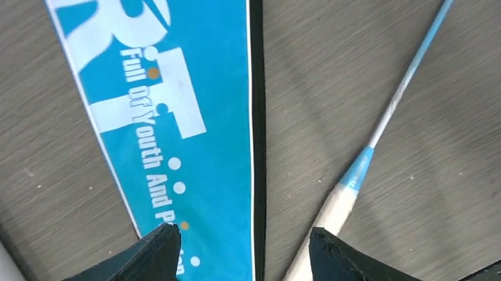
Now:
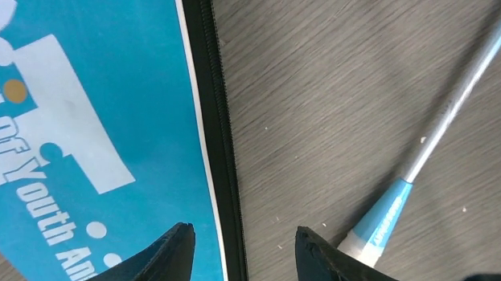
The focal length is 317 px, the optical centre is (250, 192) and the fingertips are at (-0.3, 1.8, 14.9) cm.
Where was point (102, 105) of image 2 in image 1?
[197, 85]
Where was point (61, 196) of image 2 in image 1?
[159, 137]
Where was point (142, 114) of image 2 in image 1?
[219, 91]
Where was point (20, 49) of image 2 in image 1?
[161, 53]
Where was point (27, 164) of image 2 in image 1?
[147, 114]
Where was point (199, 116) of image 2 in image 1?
[250, 93]
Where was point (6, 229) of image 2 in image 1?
[123, 153]
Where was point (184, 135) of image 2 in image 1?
[240, 104]
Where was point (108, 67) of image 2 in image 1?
[205, 65]
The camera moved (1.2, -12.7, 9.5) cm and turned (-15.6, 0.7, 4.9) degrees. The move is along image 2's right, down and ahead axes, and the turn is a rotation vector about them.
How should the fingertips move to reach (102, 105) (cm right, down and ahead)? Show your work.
Same point in image 1: (197, 85)
Lens distortion: small
With the camera's turn undone = (197, 85) rotated by (15.6, -0.7, -4.9) degrees = (171, -18)
Disparity in y = -18 − 105 = -123 px
Pixels from centre = -18 − 192 = -210 px
Depth = (focal length × move down − pixels from centre × move ahead) ÷ disparity = (317 × (-12.7) − (-210) × 9.5) ÷ (-123) = (-4025.9 − (-1995)) ÷ (-123) = -2030.9 ÷ (-123) = 16.5 cm
Right of the camera = (x − centre x) × depth ÷ focal length = (102 − 250) × 16.5 ÷ 317 = -7.7 cm
Down from the camera = (y − centre y) × depth ÷ focal length = (105 − 192) × 16.5 ÷ 317 = -4.5 cm
From the fingertips = (right, down, depth) − fingertips = (-7.7, -4.5, 16.5) − (-0.3, 1.8, 14.9) = (-7.4, -6.3, 1.6) cm
Between the fingers? no
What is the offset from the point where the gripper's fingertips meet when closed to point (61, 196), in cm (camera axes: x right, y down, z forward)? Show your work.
Same point in image 1: (159, 137)
Lens distortion: small
With the camera's turn undone = (159, 137) rotated by (15.6, -0.7, -4.9) degrees = (138, 50)
Disparity in y = 50 − 196 = -146 px
Pixels from centre = 50 − 192 = -142 px
Depth = (focal length × move down − pixels from centre × move ahead) ÷ disparity = (317 × (-12.7) − (-142) × 9.5) ÷ (-146) = (-4025.9 − (-1349)) ÷ (-146) = -2676.9 ÷ (-146) = 18.3 cm
Right of the camera = (x − centre x) × depth ÷ focal length = (61 − 250) × 18.3 ÷ 317 = -10.9 cm
Down from the camera = (y − centre y) × depth ÷ focal length = (196 − 192) × 18.3 ÷ 317 = 0.2 cm
From the fingertips = (right, down, depth) − fingertips = (-10.9, 0.2, 18.3) − (-0.3, 1.8, 14.9) = (-10.6, -1.6, 3.4) cm
Between the fingers? no
